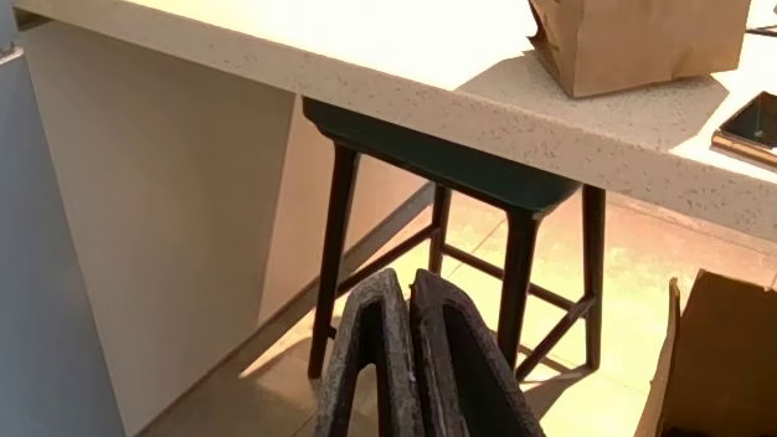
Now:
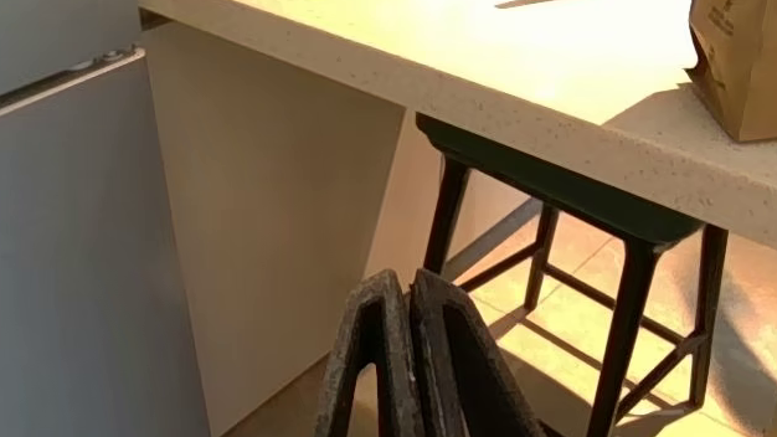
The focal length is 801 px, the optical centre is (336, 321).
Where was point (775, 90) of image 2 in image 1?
[599, 49]
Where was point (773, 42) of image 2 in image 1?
[593, 6]
